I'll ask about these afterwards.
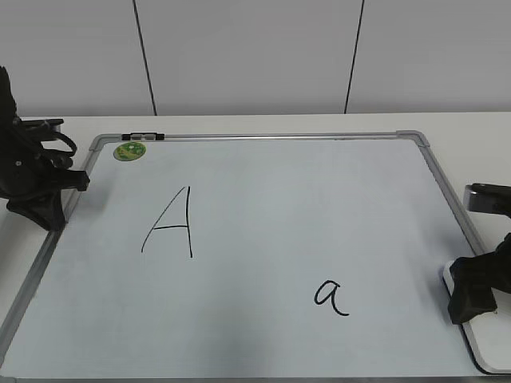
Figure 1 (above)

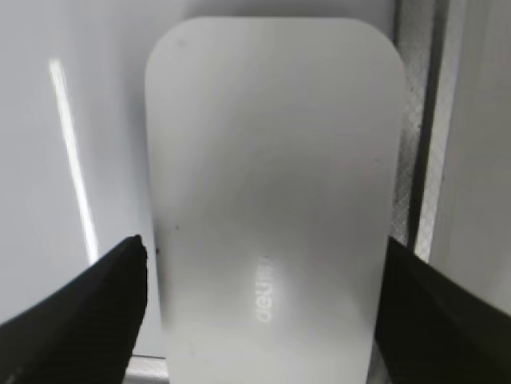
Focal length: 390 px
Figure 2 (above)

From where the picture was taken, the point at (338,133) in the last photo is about 0.091 m away.
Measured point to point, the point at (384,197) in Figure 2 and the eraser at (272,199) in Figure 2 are 0.027 m apart.
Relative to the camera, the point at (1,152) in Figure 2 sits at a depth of 0.148 m.
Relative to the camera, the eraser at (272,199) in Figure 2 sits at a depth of 0.097 m.
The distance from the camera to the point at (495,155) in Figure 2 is 0.128 m.
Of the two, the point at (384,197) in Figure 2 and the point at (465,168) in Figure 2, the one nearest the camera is the point at (384,197) in Figure 2.
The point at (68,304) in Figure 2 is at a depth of 0.081 m.
